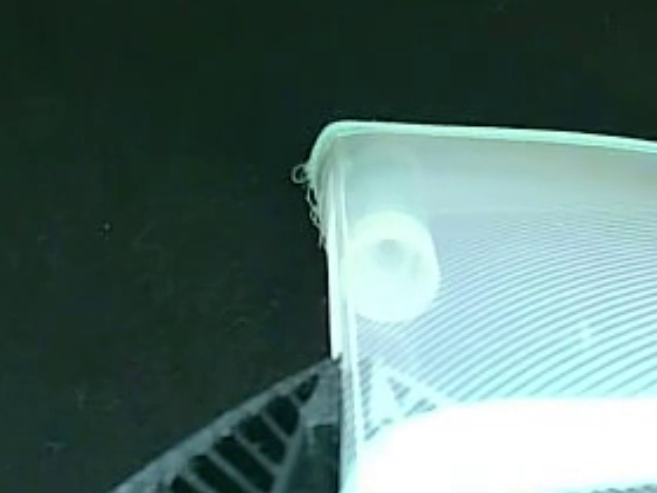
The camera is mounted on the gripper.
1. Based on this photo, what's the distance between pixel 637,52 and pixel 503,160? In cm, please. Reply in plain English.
The 3D distance between pixel 637,52 and pixel 503,160 comes to 5.3 centimetres.
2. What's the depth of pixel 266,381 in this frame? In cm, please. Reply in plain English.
From the lens, pixel 266,381 is about 27.2 centimetres away.
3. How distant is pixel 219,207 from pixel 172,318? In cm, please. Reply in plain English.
The straight-line distance between pixel 172,318 and pixel 219,207 is 3.1 centimetres.
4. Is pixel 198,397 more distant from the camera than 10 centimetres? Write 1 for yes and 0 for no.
1
